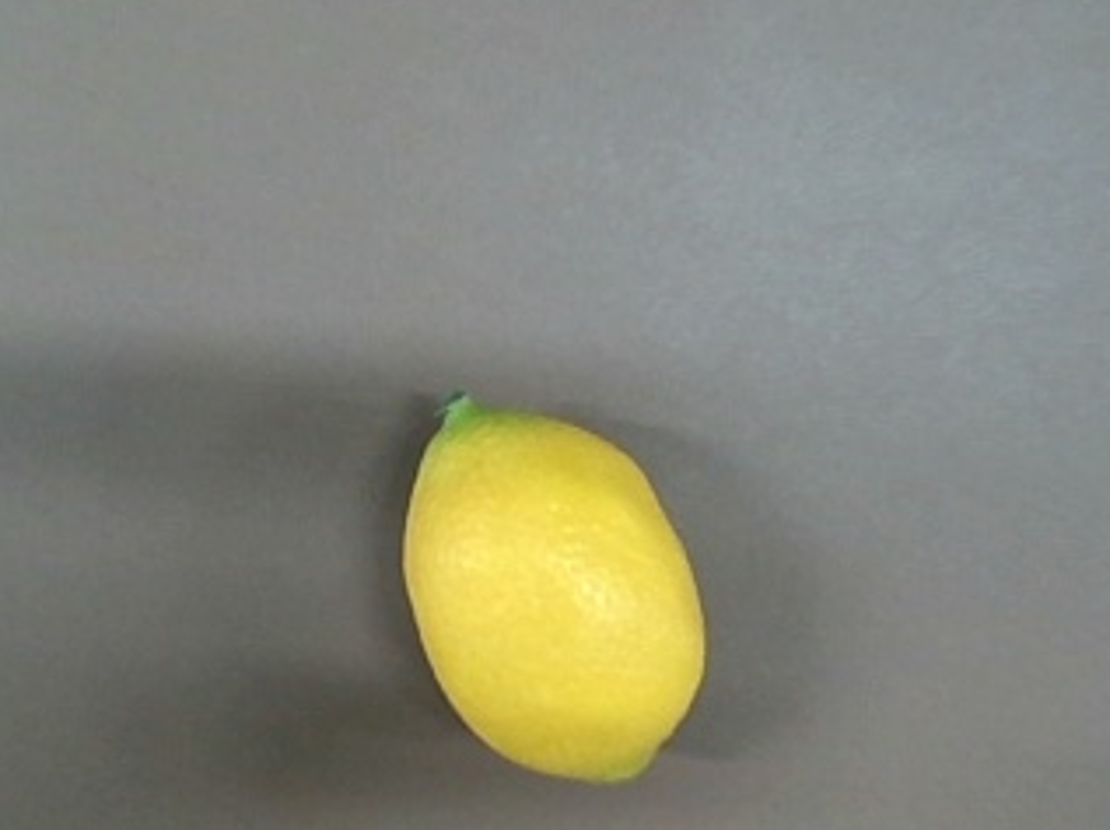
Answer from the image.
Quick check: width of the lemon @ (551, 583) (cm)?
6.6

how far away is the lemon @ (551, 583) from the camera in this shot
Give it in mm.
278

